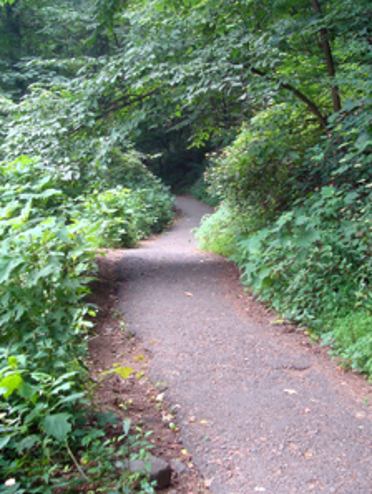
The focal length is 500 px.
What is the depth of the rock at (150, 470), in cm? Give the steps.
Opposite edges: (131, 459), (170, 484)
Real span ≈ 26.5 cm
Span in the image = √((170 − 131)² + (484 − 459)²) = 46 px
Distance = focal length × real span / span in the image = 500 × 26.5 / 46 = 288.0 cm
